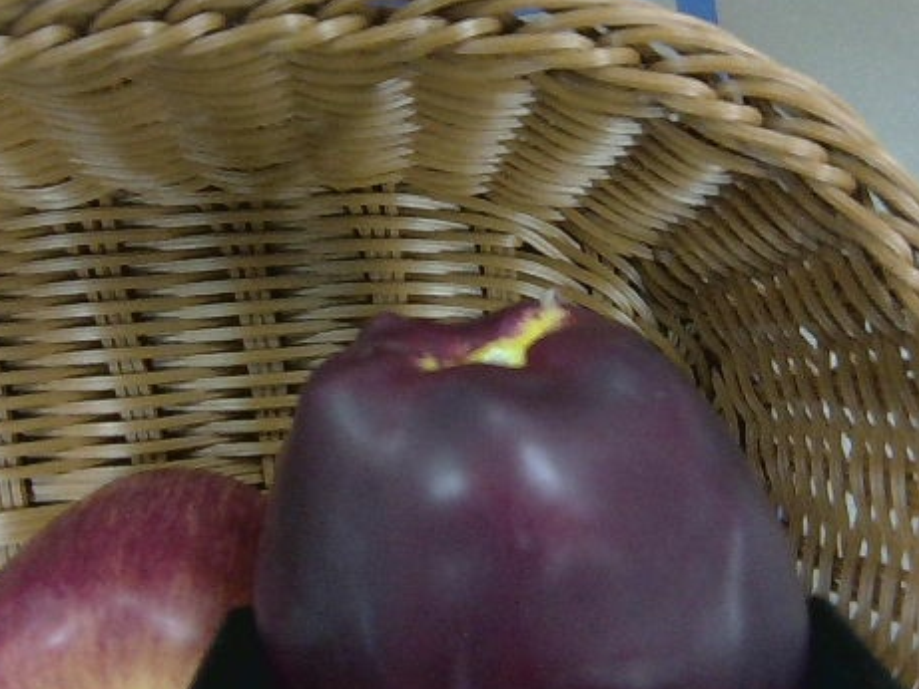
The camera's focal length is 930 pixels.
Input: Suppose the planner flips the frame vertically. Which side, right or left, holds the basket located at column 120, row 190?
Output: Left
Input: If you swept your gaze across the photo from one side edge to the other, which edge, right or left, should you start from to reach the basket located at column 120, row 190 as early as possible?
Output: Left
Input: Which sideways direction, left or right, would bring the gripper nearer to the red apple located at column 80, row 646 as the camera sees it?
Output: Left
